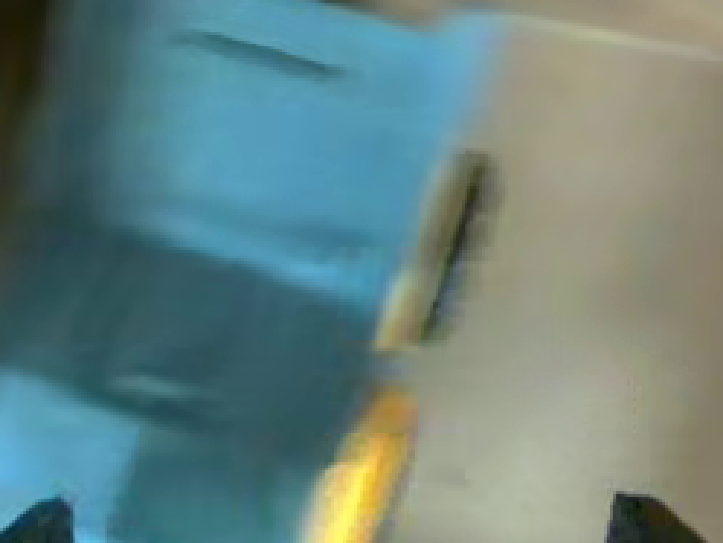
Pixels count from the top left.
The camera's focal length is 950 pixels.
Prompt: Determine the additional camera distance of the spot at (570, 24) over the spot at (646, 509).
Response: ~7.2 cm

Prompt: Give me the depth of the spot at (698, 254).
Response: ~17.0 cm

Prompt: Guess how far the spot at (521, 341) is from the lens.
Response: ~17.5 cm

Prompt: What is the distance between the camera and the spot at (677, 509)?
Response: ~17.9 cm

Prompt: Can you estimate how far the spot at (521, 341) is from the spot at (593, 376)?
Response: ~1.5 cm

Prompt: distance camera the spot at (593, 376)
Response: ~17.5 cm

